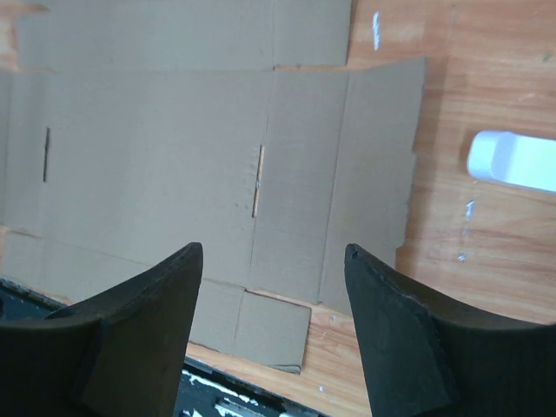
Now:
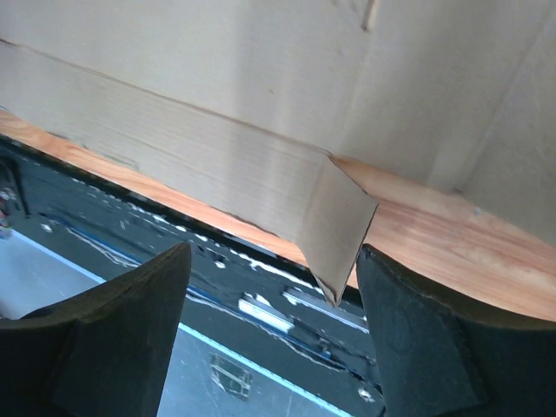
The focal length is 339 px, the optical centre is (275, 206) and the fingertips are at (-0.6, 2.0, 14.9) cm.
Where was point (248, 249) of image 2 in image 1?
[189, 366]
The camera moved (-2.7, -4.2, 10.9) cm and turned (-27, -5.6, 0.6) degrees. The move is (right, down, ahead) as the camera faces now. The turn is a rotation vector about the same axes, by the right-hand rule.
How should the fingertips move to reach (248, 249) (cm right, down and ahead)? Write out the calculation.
Same point in image 1: (189, 366)
Lens distortion: small
Without the rotation = (189, 366) rotated by (27, 5.6, -0.6) degrees = (231, 195)
Disparity in y = 195 - 249 = -54 px
Pixels from centre = 195 - 206 = -11 px
Depth = (focal length * move down - pixels from centre * move ahead) / disparity = (339 * (-4.2) - (-11) * 10.9) / (-54) = (-1423.8 - (-119.9)) / (-54) = -1303.9 / (-54) = 24.1 cm
Right of the camera = (x - centre x) * depth / focal length = (248 - 275) * 24.1 / 339 = -1.9 cm
Down from the camera = (y - centre y) * depth / focal length = (249 - 206) * 24.1 / 339 = 3.1 cm
Offset = (right, down, depth) - fingertips = (-1.9, 3.1, 24.1) - (-0.6, 2.0, 14.9) = (-1.3, 1.1, 9.2) cm
If I closed now, would that point be between the fingertips? no
